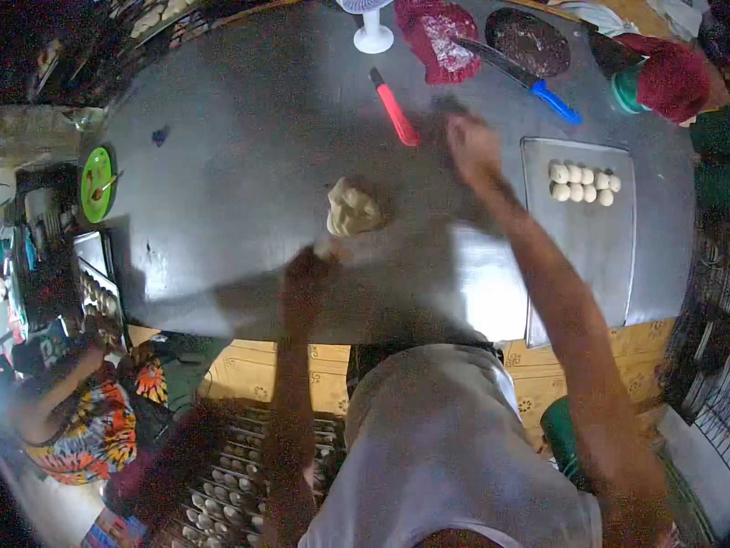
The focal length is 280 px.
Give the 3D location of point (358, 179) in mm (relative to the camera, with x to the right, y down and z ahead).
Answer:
(-13, -169, 485)

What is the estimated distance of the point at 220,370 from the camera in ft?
5.656

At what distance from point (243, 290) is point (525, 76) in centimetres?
73.5

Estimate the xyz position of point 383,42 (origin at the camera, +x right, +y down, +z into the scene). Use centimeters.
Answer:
(2.6, -45.7, 41.2)

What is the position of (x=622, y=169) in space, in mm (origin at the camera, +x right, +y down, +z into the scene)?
(573, -239, 396)

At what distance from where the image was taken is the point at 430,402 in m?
0.396

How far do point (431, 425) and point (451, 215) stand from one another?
0.360 m

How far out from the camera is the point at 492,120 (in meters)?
0.435

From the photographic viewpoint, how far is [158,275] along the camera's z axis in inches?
23.53

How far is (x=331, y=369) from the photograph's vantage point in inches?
61.80

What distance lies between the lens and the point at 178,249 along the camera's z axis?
1.887ft

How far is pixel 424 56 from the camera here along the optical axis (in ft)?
1.375

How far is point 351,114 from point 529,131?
1.133ft

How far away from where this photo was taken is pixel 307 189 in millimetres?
501

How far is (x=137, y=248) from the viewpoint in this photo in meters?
0.589
